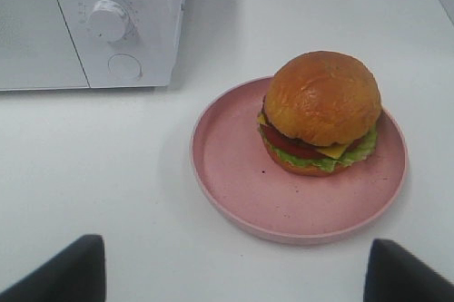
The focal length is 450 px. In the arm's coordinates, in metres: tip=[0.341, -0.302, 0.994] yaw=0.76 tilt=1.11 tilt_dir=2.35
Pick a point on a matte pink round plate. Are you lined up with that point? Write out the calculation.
Matte pink round plate: at (236, 184)
Going straight down, the gripper lands: below the picture
Offset right in the picture ≈ -0.004 m
Offset up in the picture ≈ 0.218 m
Picture right, in the arm's axes = (cos(yaw), sin(yaw)) = (cos(0.76), sin(0.76)) = (0.725, 0.689)
Picture up, in the arm's axes = (-sin(yaw), cos(yaw)) = (-0.689, 0.725)
Move = offset right × picture right + offset up × picture up = -0.004 × (0.725, 0.689) + 0.218 × (-0.689, 0.725) = (-0.153, 0.155) m
New position = tip + move = (0.341, -0.302) + (-0.153, 0.155) = (0.188, -0.147) m
Distance to move = √((-0.153)² + 0.155²) = 0.218 m
Lined up (within 0.02 m)? 0.218 ≥ 0.02, so no
